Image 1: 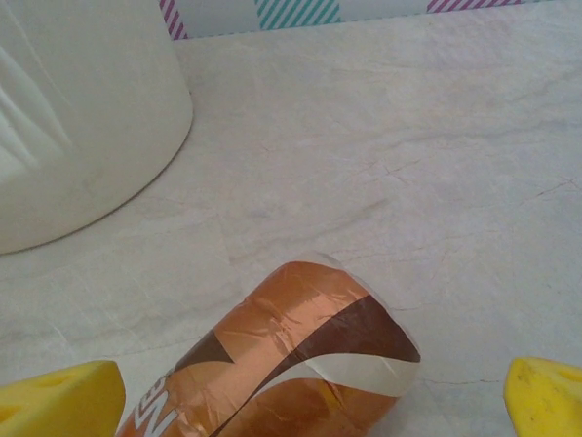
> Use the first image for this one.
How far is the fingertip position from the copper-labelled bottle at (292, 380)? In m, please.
0.013
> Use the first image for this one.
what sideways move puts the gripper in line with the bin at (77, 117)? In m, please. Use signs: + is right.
-0.123
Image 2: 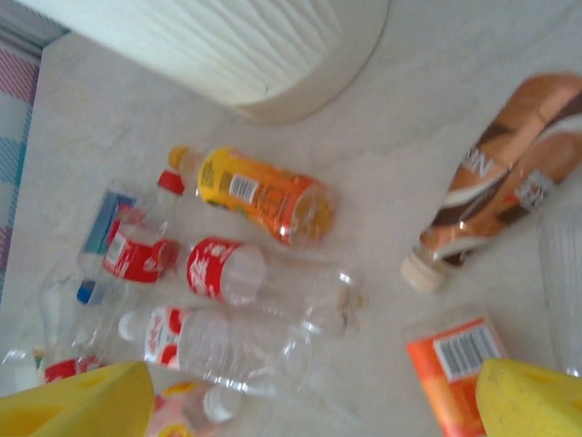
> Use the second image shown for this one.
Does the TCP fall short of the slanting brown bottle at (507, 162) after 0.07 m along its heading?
Yes
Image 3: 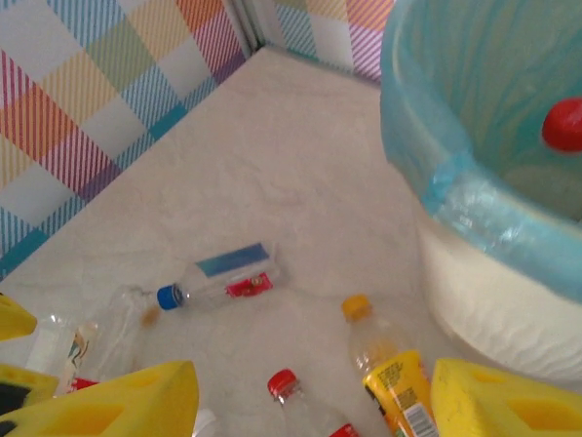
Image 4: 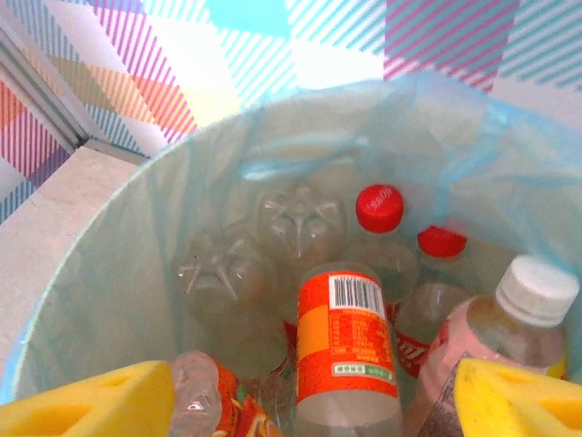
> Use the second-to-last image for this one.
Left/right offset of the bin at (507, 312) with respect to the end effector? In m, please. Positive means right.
0.117
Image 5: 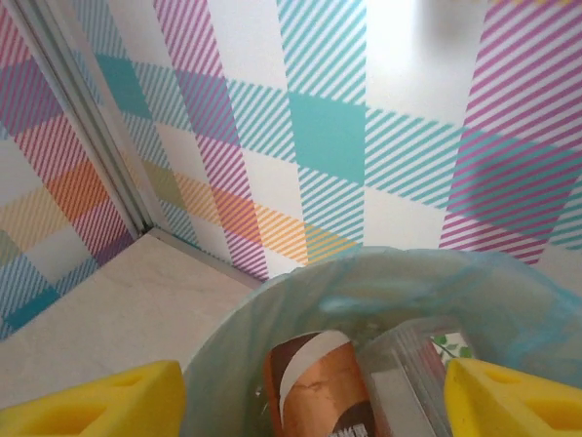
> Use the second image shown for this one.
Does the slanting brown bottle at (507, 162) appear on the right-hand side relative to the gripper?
Yes
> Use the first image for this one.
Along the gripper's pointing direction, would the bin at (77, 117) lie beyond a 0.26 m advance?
No
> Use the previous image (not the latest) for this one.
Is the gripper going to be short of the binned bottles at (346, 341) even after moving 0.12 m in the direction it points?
No
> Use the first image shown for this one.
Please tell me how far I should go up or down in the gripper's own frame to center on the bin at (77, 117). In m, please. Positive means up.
0.040
